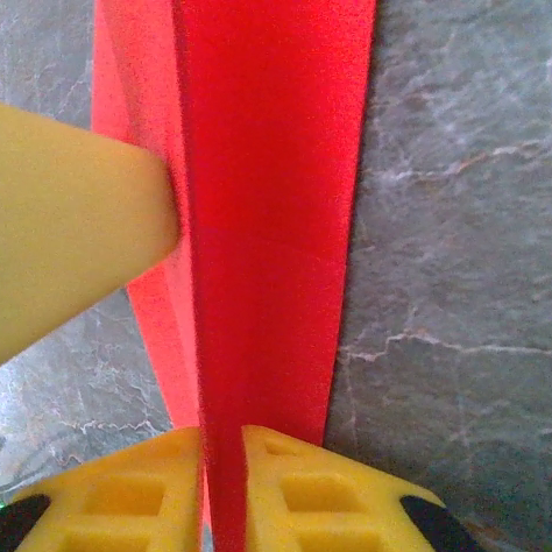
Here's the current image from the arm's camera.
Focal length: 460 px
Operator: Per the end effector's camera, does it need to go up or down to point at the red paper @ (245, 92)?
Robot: up
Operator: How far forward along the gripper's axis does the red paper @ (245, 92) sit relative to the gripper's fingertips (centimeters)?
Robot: roughly 1.6 cm
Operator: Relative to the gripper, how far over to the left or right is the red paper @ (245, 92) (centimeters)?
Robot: 0.4 cm to the right
